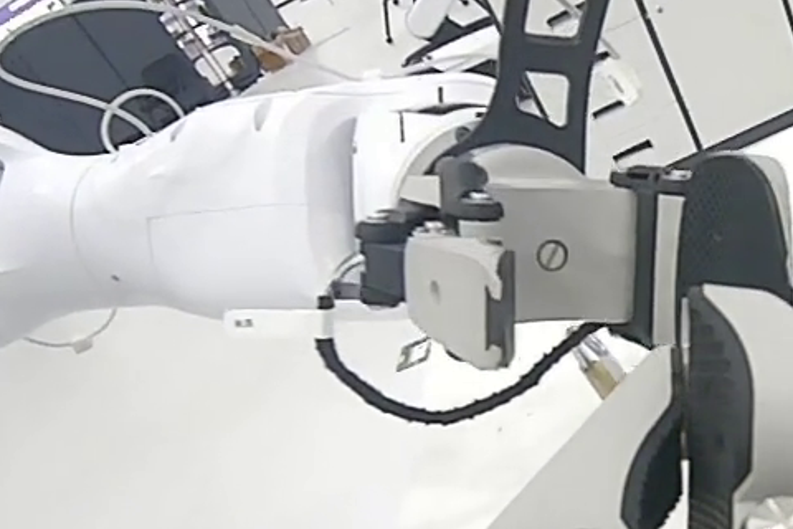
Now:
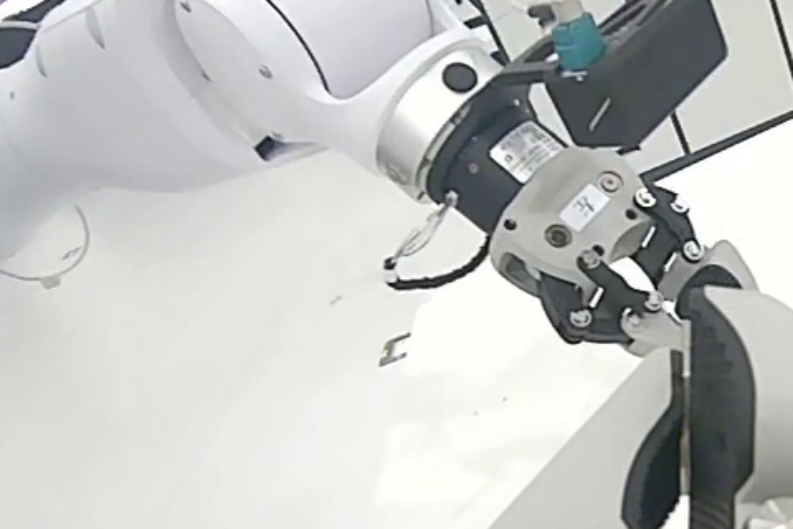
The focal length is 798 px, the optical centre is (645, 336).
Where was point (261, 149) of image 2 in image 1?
moved
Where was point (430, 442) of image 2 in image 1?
[450, 460]
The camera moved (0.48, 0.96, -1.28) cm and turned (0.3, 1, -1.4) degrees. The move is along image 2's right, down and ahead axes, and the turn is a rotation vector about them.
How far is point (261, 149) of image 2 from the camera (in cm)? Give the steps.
Match in image 1: it moved, so can't triangulate
Estimated depth ≈ 37.1 cm
